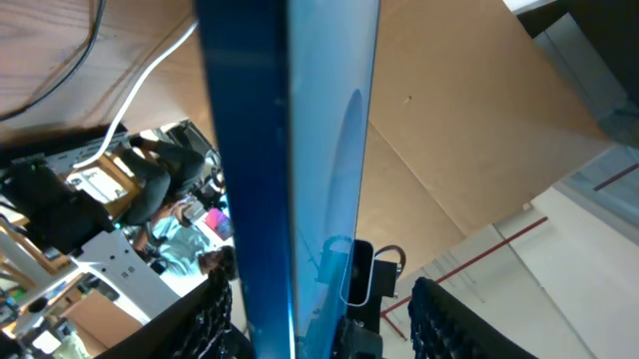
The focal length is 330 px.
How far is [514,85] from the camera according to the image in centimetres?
80.1

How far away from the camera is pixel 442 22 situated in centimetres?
79.1

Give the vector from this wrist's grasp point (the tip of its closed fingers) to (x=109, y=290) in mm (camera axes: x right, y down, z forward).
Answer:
(-287, 117, 340)

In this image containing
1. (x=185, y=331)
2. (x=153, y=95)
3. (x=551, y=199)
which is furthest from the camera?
(x=551, y=199)

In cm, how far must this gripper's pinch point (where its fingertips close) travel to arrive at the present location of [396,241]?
90.1

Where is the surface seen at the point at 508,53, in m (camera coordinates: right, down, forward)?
(0.457, -0.310, 0.787)

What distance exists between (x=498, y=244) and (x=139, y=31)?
127.78 inches

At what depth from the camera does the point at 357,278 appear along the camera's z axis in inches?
8.51

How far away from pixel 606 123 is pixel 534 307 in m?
2.40

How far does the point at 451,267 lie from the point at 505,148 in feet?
8.51

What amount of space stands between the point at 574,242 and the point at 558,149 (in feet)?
5.96

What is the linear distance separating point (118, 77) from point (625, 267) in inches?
98.53

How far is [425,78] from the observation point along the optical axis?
829 mm

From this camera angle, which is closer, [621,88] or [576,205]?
[621,88]

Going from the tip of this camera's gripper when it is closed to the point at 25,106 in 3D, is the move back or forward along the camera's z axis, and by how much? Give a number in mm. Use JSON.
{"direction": "forward", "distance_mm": 298}

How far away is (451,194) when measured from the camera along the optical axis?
2.929 ft

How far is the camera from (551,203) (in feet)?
7.51

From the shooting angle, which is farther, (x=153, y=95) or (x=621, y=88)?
(x=621, y=88)

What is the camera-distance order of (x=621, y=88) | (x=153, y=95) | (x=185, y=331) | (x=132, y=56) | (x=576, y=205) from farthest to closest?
(x=576, y=205) → (x=621, y=88) → (x=153, y=95) → (x=132, y=56) → (x=185, y=331)

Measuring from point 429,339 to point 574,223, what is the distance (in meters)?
2.63

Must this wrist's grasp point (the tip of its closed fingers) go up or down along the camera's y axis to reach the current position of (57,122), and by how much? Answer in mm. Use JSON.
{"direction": "up", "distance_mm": 119}

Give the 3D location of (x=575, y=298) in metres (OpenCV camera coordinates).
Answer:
(1.780, 0.834, 2.252)

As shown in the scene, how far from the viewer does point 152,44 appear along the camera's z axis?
48.3 cm

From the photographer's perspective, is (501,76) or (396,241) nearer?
(501,76)

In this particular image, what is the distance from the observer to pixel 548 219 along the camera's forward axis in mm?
2436

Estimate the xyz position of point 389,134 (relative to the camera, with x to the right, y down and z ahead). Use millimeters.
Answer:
(184, -124, 879)

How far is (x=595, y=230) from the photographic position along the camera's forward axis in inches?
75.91
